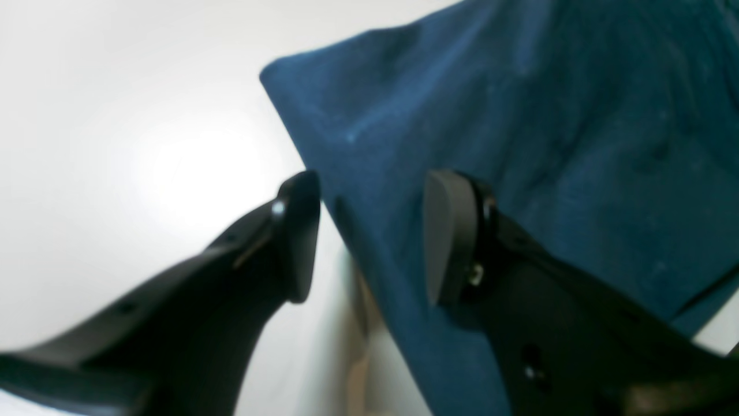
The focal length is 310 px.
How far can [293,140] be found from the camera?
143 mm

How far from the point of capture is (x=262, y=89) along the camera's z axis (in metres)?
0.151

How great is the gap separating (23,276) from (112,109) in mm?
80

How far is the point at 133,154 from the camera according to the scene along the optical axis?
0.140m

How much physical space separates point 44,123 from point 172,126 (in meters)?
0.060

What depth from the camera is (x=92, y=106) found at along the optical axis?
14.5cm

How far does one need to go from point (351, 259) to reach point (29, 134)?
0.159 m

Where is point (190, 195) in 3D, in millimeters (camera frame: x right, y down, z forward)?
(-81, -7, 137)

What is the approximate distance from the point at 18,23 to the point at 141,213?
0.425ft

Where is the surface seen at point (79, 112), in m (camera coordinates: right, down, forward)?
(-0.138, -0.046, 0.144)

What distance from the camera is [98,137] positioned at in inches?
5.58

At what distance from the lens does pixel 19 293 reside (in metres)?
0.123

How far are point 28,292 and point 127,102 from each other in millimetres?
90

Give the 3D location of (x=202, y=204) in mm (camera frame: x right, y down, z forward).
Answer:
(-75, -3, 136)

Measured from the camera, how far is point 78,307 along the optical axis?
0.123m

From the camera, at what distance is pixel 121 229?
0.434 ft

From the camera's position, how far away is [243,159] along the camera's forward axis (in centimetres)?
14.2
